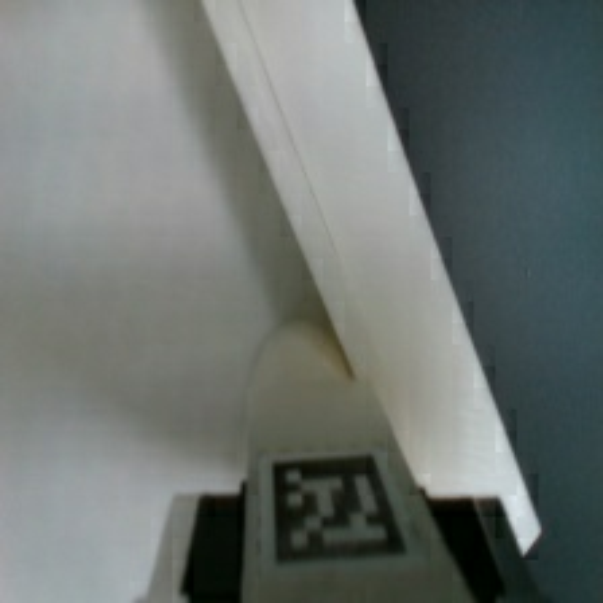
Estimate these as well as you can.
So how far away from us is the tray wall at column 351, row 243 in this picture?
Roughly 10.2 cm from the viewpoint.
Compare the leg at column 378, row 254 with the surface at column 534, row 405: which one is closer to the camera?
The leg at column 378, row 254, I think.
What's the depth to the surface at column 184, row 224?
I'd estimate 12.2 cm.
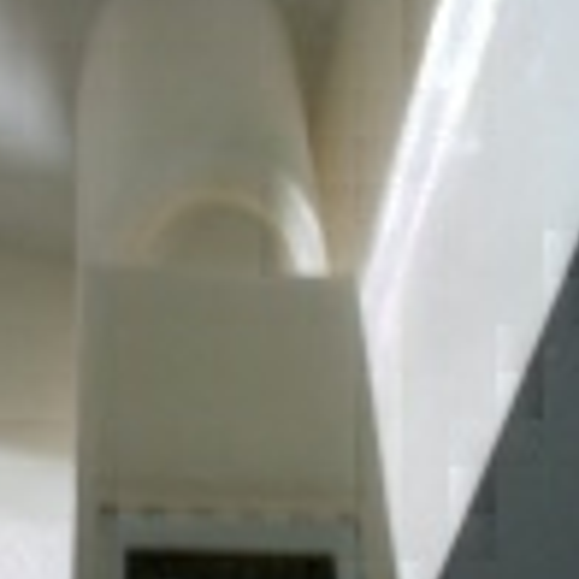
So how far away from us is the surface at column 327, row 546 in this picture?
Roughly 8.8 cm from the viewpoint.
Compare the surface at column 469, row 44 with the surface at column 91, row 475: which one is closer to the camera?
The surface at column 91, row 475, I think.
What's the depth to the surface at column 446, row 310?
I'd estimate 12.7 cm.
